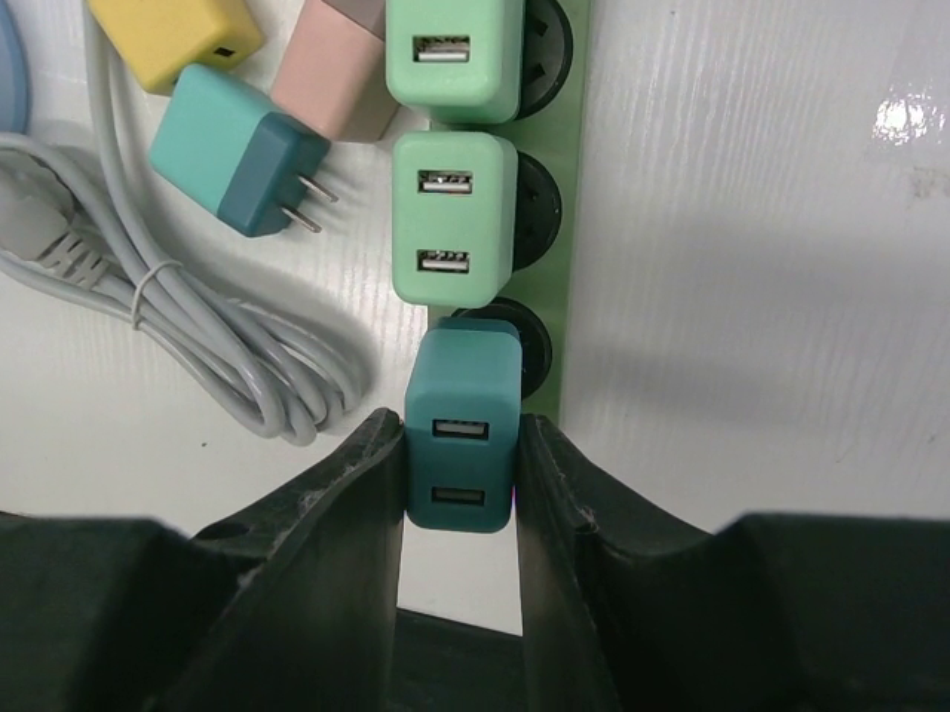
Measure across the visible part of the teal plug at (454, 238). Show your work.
Real size ~ 3.9 cm
Edges: (453, 306), (456, 132)
Size in pixels = sqrt((456 - 453)**2 + (306 - 132)**2) = 174 px
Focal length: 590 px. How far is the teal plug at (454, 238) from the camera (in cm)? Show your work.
Depth = focal length * real size / size in pixels = 590 * 3.9 / 174 = 13.2 cm
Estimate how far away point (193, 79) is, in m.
0.187
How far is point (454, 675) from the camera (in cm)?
26.4
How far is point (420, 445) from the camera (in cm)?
12.8
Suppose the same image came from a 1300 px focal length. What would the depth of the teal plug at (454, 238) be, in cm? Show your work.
Depth = focal length * real size / size in pixels = 1300 * 3.9 / 174 = 29.1 cm
